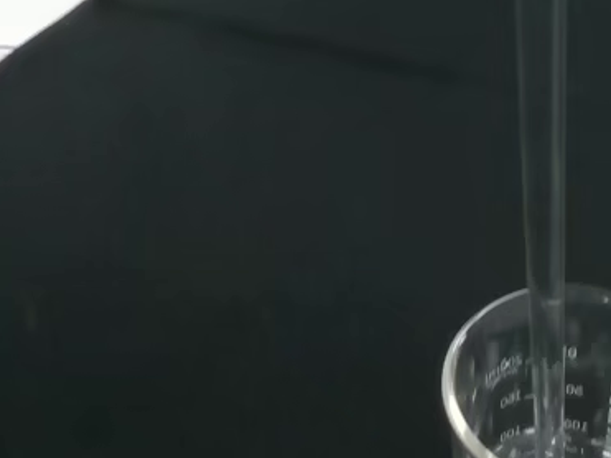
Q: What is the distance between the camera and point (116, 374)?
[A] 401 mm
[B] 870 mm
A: [A] 401 mm
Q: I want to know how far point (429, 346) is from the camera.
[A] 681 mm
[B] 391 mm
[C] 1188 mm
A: [B] 391 mm
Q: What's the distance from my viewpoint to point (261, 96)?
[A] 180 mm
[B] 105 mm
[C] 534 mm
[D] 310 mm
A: [C] 534 mm
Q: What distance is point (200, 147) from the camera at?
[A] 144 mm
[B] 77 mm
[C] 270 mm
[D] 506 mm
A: [D] 506 mm
